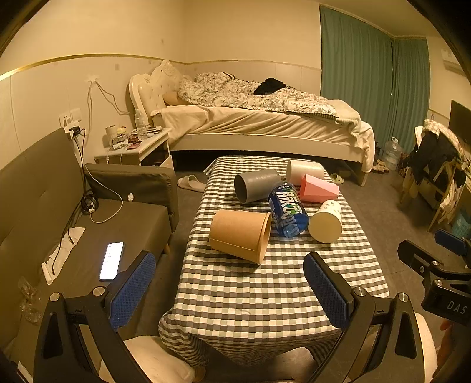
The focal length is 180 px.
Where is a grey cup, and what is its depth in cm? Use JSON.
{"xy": [252, 186], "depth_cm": 40.1}
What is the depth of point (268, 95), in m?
1.476
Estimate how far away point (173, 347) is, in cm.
23.7
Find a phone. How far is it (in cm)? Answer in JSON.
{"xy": [110, 265], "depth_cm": 49.4}
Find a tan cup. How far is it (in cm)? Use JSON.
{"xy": [239, 233], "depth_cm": 27.3}
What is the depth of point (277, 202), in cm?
35.3
